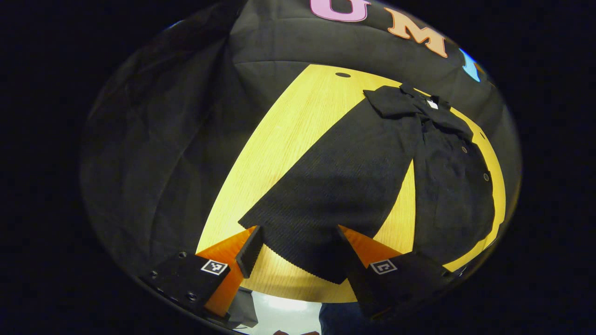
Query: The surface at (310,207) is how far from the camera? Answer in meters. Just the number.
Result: 0.146
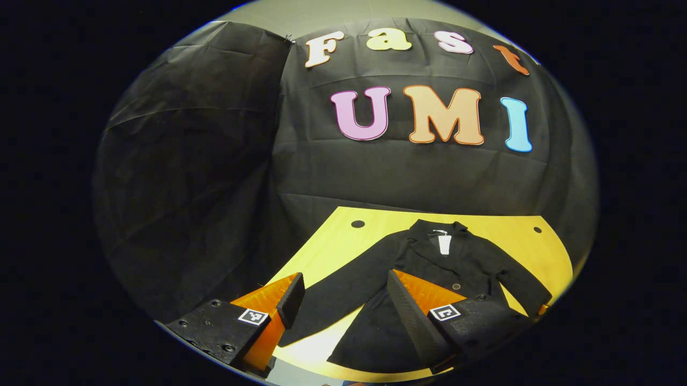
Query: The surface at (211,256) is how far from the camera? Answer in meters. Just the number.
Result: 0.460
